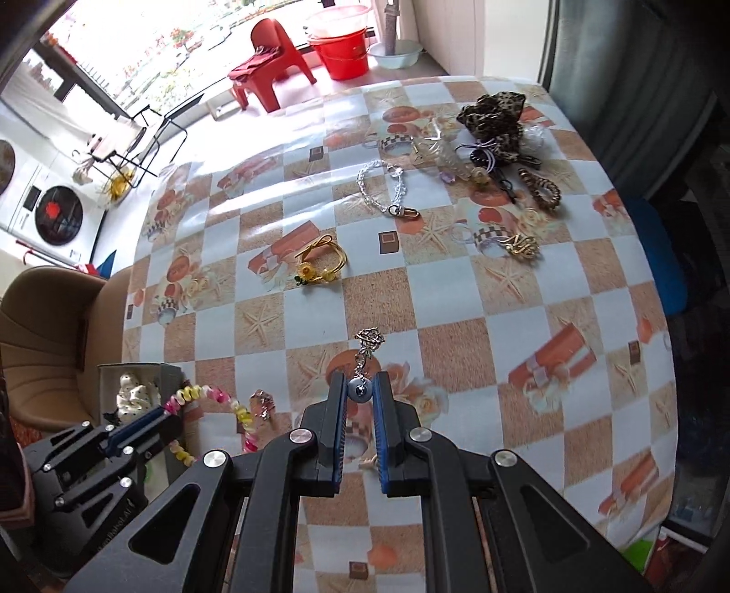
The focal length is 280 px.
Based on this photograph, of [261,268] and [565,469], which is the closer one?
[565,469]

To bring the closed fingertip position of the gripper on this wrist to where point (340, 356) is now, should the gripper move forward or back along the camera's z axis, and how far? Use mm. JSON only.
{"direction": "forward", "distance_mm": 131}

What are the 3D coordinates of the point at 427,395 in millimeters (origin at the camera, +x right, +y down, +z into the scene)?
(62, 74, 234)

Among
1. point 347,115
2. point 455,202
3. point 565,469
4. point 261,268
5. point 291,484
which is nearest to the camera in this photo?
point 291,484

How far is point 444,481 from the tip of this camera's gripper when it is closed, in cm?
7.6

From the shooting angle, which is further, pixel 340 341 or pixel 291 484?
pixel 340 341

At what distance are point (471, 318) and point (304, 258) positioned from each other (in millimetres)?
180

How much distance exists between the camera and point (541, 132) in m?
0.26

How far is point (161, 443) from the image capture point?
0.13 m

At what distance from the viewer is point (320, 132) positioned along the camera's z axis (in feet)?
1.12

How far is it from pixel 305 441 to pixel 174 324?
1.114 feet

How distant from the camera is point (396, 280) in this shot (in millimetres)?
268

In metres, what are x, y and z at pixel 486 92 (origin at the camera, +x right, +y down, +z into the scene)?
(0.199, -0.339, 0.302)

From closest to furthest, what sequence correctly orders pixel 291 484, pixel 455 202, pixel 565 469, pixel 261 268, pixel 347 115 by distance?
pixel 291 484, pixel 565 469, pixel 455 202, pixel 261 268, pixel 347 115

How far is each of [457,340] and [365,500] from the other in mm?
172

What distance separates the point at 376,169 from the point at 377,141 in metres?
0.05

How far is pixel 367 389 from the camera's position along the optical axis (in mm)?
121

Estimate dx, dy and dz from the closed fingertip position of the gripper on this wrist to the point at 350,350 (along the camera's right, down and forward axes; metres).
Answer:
(-0.008, 0.000, 0.131)

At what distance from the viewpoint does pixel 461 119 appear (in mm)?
276

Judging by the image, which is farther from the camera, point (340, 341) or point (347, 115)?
point (347, 115)

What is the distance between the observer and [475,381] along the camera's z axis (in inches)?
8.96

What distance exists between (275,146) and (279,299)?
0.24m

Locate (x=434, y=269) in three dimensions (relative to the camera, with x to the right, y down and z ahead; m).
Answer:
(0.074, -0.040, 0.262)

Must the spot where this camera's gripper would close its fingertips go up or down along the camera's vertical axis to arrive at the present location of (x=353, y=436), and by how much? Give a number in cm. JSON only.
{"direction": "down", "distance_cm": 7.8}

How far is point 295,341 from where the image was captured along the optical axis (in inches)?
10.81

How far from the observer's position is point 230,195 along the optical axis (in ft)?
1.17

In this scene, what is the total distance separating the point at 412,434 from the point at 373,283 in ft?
0.68
